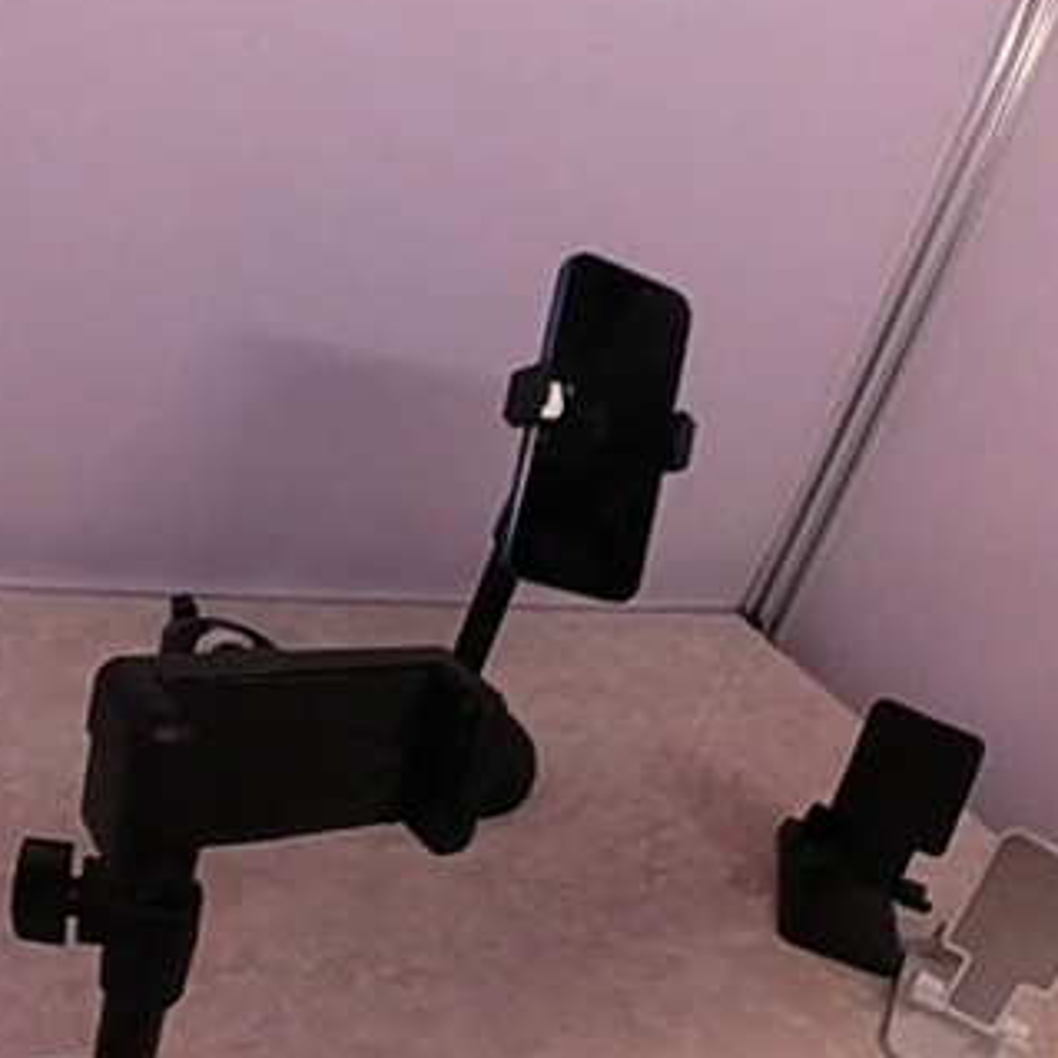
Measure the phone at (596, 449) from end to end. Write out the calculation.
Real size ≈ 14.4 cm
Edges: (566, 588), (635, 273)
Apparent size = sqrt((635 - 566)^2 + (588 - 273)^2) = 322 px
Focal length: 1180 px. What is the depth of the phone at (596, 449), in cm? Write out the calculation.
Depth = focal length * real size / apparent size = 1180 * 14.4 / 322 = 52.8 cm
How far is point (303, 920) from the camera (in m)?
0.464
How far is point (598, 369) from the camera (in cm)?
50.6
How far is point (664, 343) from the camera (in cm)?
52.3
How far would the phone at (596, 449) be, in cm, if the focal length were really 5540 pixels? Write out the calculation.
Depth = focal length * real size / apparent size = 5540 * 14.4 / 322 = 247.8 cm
